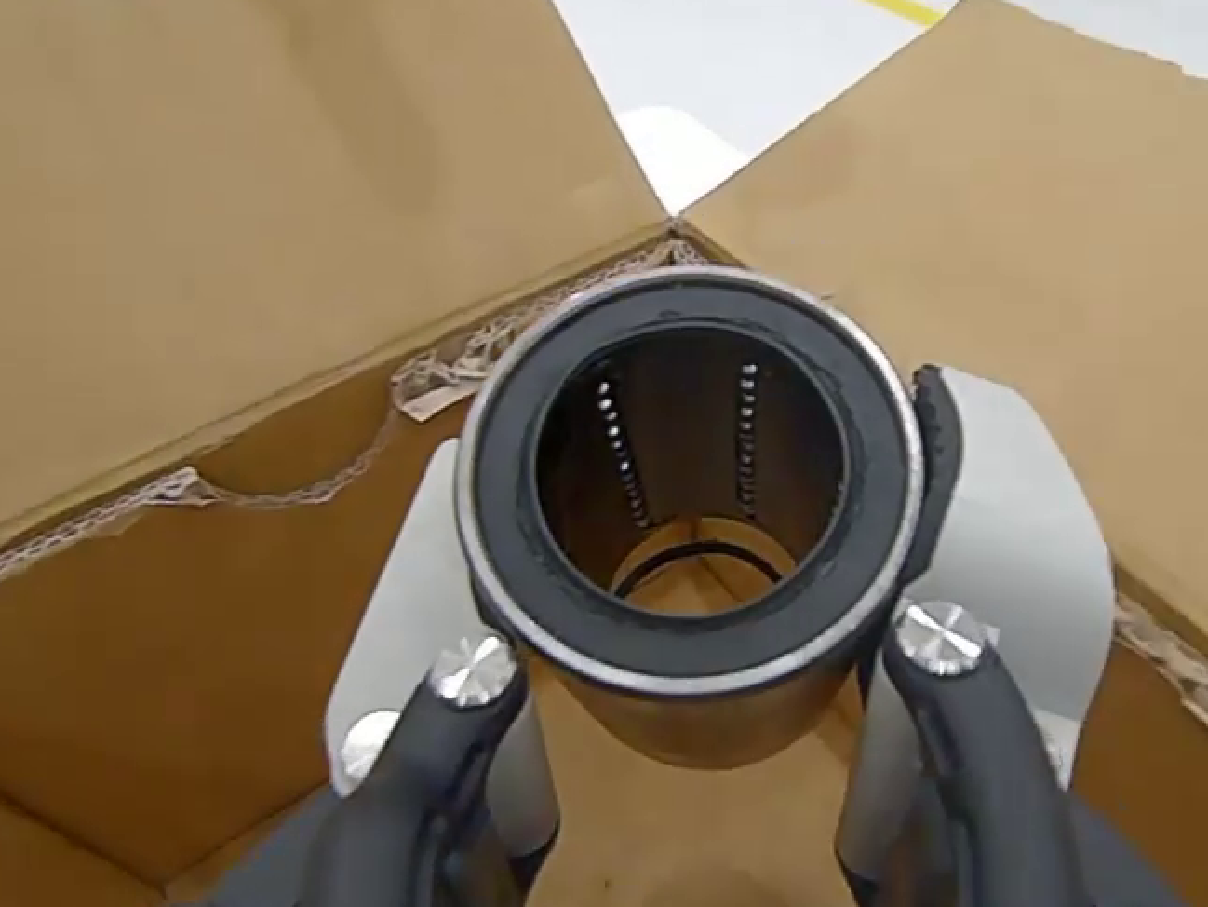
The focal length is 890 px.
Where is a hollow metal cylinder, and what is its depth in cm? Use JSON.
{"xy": [691, 479], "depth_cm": 12.3}
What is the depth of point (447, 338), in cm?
22.3
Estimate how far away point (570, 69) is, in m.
0.244
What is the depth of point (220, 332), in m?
0.204
